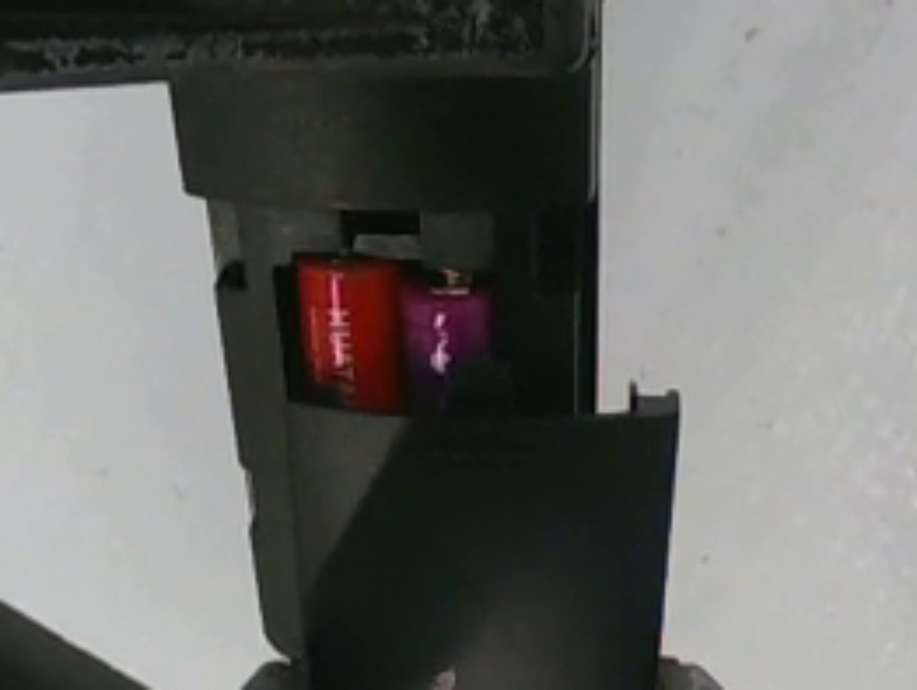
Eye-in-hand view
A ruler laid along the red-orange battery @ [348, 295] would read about 1.5cm.
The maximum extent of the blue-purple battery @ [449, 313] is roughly 1.3cm.
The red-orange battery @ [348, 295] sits 13.0cm from the camera.
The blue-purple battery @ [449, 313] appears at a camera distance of 13.1cm.
